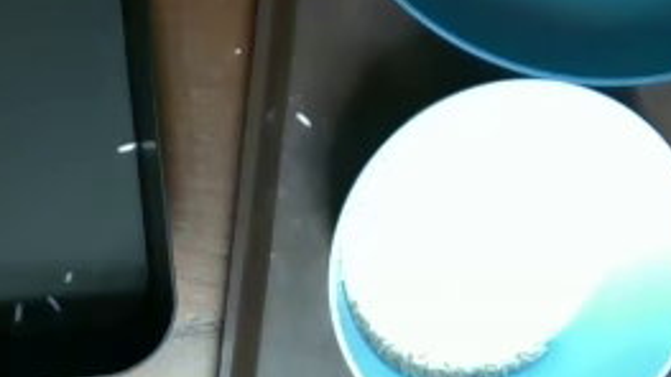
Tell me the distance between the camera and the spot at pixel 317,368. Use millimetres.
308

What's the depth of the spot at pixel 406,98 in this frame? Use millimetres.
300

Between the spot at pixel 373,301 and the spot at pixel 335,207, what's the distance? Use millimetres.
36

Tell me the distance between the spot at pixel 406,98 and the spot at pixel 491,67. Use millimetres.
32

